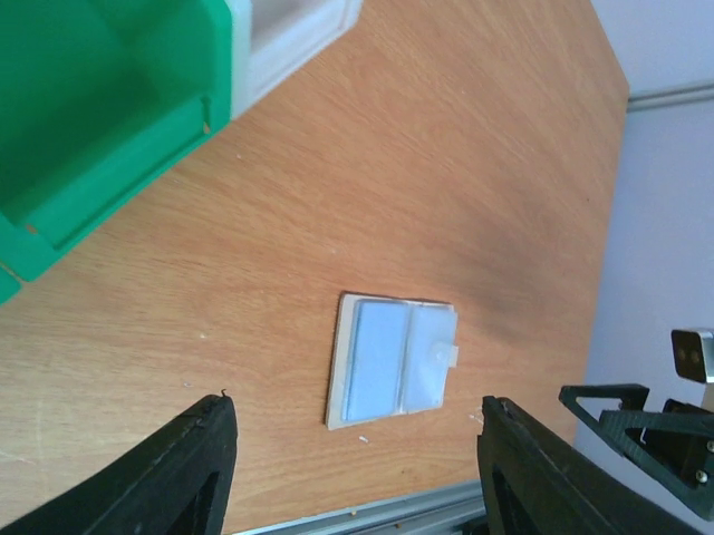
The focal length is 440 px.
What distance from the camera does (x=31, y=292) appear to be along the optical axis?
0.198 m

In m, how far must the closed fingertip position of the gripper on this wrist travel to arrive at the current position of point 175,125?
0.162

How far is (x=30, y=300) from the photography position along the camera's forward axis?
0.198m

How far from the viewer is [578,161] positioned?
0.667 metres

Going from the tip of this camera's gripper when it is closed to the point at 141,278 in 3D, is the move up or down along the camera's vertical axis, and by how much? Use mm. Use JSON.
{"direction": "up", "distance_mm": 26}

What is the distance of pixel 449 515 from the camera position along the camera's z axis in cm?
47.8

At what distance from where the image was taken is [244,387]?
283mm

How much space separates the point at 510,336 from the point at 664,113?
1.998 ft

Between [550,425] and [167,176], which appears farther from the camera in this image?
[550,425]

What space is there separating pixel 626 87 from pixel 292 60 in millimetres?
823

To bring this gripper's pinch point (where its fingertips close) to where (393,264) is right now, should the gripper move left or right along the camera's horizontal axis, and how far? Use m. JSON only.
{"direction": "right", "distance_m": 0.034}

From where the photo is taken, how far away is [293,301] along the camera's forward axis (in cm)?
30.5

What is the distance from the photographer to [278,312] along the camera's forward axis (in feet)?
0.973

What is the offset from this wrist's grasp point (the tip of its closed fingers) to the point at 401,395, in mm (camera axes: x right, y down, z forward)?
(42, 82, 292)

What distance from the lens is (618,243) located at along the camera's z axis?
81.3 cm

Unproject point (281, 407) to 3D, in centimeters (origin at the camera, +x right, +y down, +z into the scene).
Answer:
(-5.0, 10.0, 30.4)

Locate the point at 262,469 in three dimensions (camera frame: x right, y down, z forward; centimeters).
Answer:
(-6.2, 14.1, 29.7)

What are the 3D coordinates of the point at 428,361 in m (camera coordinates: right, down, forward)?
(0.071, 0.092, 0.411)

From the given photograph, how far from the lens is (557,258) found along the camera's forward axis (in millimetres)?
635

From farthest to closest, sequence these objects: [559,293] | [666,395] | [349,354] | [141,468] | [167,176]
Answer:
[666,395] → [559,293] → [349,354] → [167,176] → [141,468]

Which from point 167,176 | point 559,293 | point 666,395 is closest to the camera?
point 167,176

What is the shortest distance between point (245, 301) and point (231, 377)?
0.048 meters

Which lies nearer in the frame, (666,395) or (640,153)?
(666,395)

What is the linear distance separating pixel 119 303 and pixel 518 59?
496 millimetres

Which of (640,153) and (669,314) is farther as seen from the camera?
(640,153)

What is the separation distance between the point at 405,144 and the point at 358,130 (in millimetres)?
57

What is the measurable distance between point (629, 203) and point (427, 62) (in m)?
0.629
